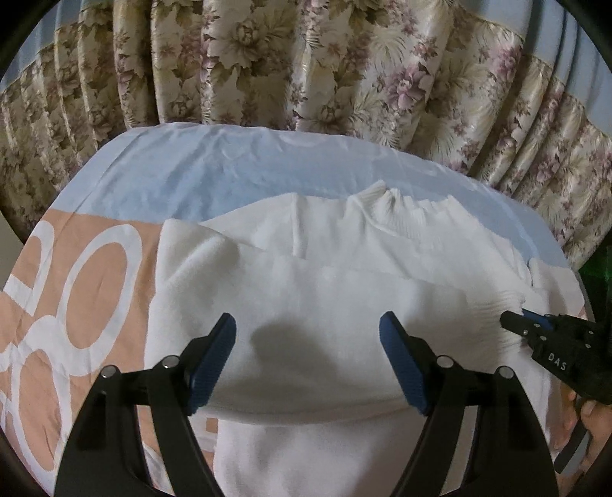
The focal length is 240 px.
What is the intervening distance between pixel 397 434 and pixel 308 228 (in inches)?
7.11

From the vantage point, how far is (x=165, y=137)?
0.940ft

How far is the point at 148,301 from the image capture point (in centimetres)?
15.1

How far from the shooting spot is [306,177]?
270mm

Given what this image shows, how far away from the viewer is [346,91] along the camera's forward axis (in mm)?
486

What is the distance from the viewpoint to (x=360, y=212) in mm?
234

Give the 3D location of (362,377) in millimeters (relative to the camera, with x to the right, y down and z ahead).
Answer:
(36, 82, 134)

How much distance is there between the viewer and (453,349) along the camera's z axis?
0.154m

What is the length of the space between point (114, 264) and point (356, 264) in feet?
0.721

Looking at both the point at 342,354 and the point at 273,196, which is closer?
the point at 342,354

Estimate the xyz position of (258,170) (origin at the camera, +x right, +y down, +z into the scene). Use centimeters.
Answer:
(-5.7, -9.6, 26.6)

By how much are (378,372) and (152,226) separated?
231mm

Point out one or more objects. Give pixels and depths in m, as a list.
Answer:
- cuff (497,306): 0.188 m
- bed sheet (191,172): 0.247 m
- white knit sweater (306,237): 0.203 m

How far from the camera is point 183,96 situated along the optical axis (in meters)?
0.452

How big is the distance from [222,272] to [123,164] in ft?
0.858

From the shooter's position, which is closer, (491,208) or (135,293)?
(135,293)

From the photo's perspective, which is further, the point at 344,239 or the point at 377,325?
the point at 344,239

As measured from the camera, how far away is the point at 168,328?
111 mm
